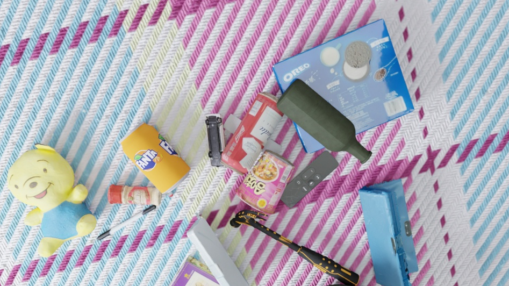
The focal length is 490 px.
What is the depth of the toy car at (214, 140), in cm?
102.8
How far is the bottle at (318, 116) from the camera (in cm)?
95.5
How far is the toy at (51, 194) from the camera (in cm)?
102.3
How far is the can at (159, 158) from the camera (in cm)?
101.1
